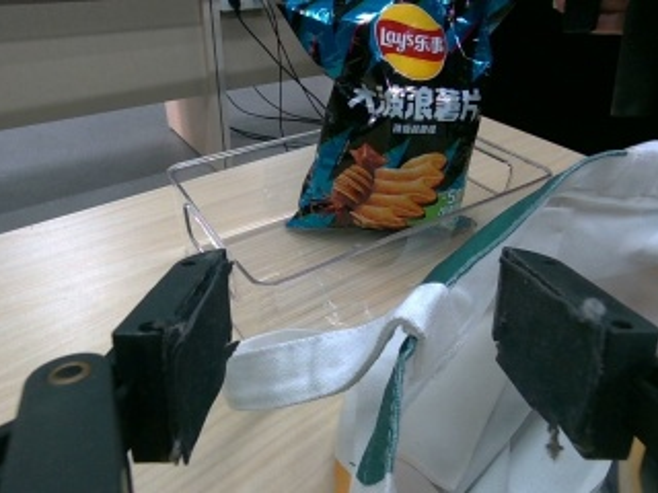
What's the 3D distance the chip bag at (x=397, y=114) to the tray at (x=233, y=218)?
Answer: about 18.2 cm
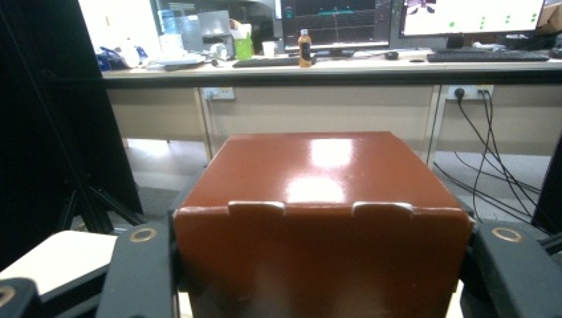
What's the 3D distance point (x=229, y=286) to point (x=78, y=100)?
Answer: about 134.1 cm
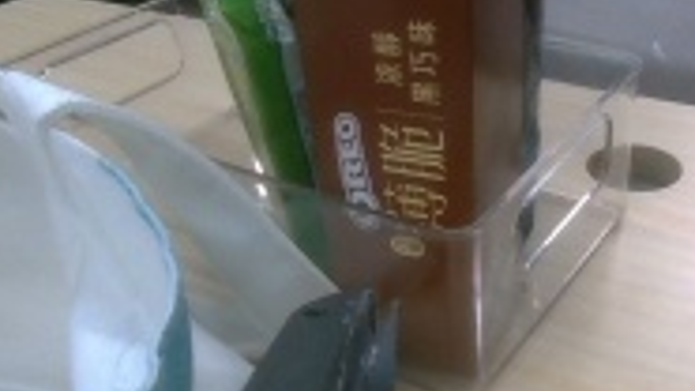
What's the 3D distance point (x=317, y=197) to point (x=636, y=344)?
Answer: about 13.9 cm
